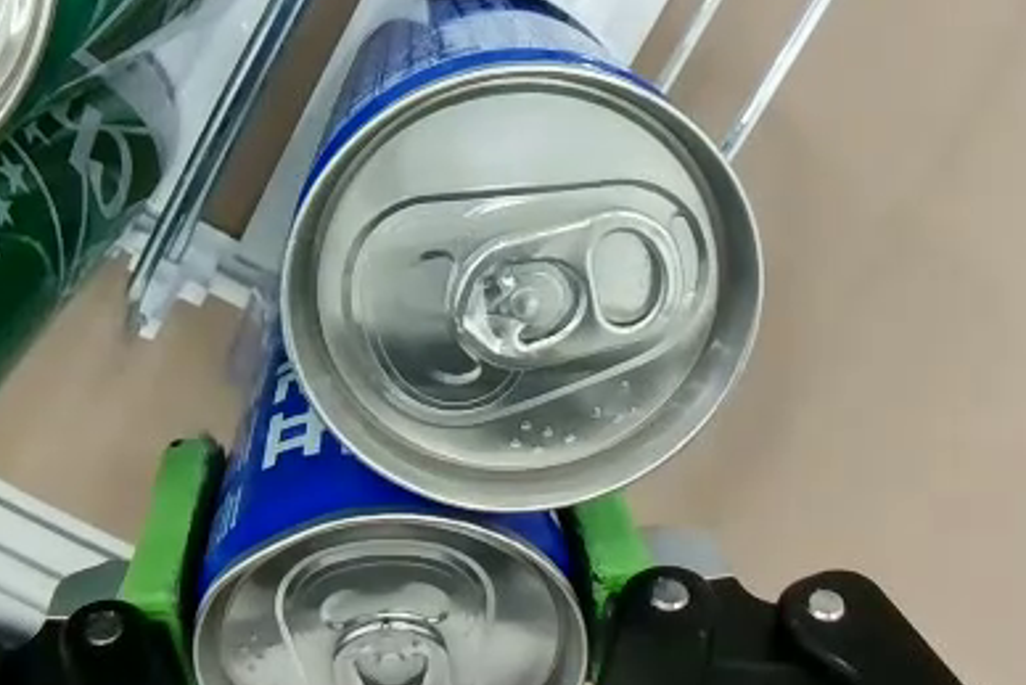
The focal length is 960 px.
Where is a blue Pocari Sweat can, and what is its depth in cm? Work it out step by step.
Position in the image: (524, 273)
Opposite edges: (351, 445), (656, 90)
Apparent size = sqrt((656 - 351)**2 + (445 - 90)**2) = 468 px
True size ~ 4.9 cm
Distance from the camera = focal length * true size / apparent size = 960 * 4.9 / 468 = 10.1 cm
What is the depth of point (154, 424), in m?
0.260
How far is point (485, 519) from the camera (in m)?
0.104
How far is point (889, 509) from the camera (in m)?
0.287
